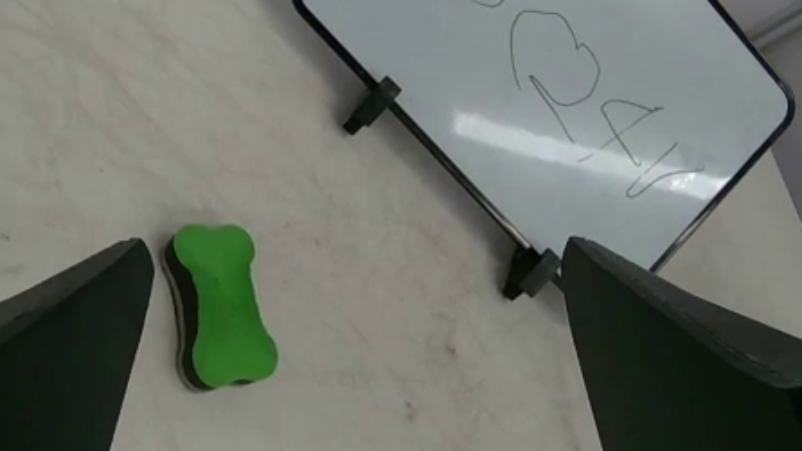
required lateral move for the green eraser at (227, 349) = Left.
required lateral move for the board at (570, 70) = Right.
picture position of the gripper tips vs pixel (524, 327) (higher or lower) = Higher.
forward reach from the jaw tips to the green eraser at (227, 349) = 4.8 cm.
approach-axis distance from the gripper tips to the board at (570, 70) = 24.9 cm.
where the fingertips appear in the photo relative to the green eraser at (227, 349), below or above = Above.
